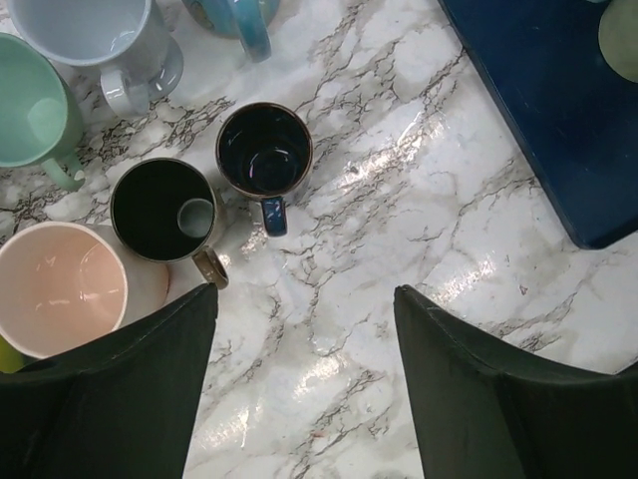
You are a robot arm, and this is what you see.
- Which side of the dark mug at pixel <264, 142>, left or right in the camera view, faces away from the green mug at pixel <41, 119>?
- right
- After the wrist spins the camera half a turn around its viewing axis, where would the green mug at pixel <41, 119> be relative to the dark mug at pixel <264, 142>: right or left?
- right
